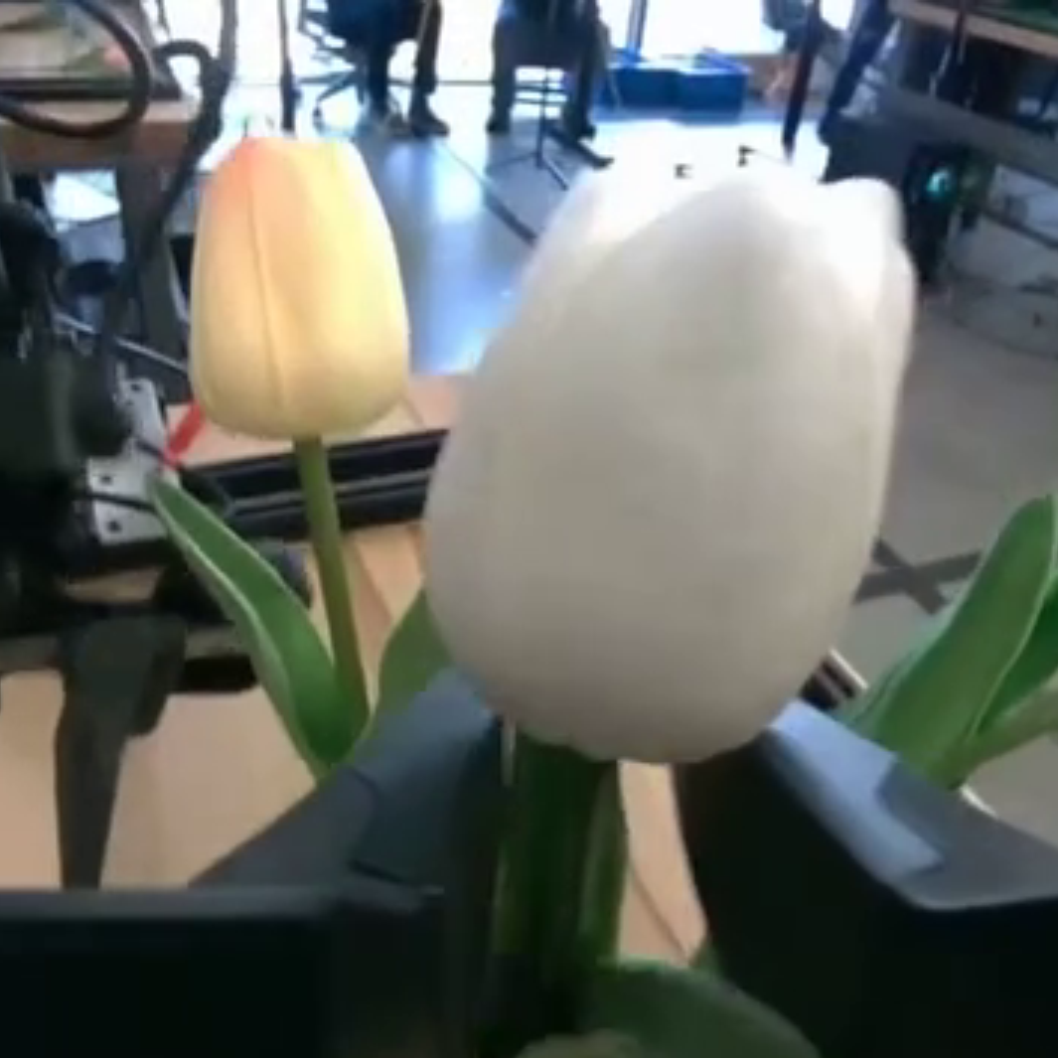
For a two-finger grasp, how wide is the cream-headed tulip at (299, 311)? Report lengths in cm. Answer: 3.3
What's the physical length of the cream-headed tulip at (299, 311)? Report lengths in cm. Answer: 4.6
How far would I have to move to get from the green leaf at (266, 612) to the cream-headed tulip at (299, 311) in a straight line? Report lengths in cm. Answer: 5.9
